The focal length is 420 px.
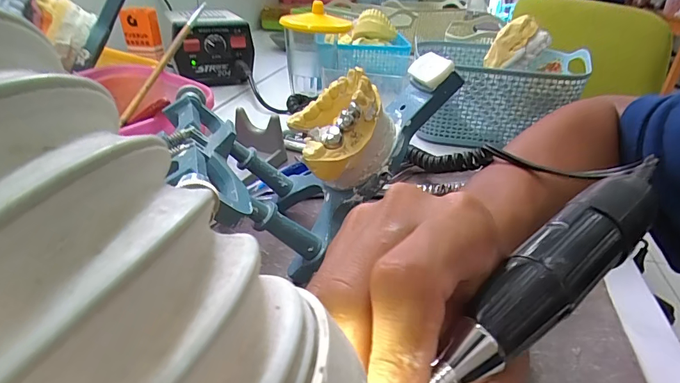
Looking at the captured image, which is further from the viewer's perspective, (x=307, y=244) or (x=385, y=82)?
(x=385, y=82)

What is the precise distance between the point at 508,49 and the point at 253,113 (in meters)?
0.294

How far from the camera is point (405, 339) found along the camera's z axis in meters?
0.107

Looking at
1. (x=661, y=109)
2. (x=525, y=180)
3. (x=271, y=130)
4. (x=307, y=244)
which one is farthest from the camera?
(x=271, y=130)

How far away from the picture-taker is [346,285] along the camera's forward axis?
0.396ft

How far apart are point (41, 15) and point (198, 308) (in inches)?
14.76

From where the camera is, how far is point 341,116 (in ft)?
0.709

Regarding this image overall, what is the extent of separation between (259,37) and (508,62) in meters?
0.699

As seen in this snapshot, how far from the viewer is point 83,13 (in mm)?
353

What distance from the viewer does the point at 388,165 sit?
0.767ft

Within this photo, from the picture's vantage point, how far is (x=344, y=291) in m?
0.120

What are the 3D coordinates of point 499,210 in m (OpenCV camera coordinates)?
(0.091, 0.011, 0.238)

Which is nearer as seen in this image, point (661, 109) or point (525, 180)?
point (525, 180)

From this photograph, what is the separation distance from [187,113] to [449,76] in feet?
0.509

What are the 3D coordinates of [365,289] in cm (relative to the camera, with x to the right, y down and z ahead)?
(0.7, 2.8, 12.0)

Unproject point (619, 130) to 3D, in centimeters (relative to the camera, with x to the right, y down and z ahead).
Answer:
(20.3, -4.4, 30.3)

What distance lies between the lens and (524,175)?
0.260m

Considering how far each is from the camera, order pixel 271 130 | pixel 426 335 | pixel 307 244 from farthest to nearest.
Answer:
pixel 271 130
pixel 307 244
pixel 426 335

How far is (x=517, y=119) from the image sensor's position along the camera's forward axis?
40.0 centimetres

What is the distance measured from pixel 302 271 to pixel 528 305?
131 millimetres

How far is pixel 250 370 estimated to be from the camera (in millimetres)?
57

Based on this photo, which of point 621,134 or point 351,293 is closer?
point 351,293

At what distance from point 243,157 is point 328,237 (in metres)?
0.081
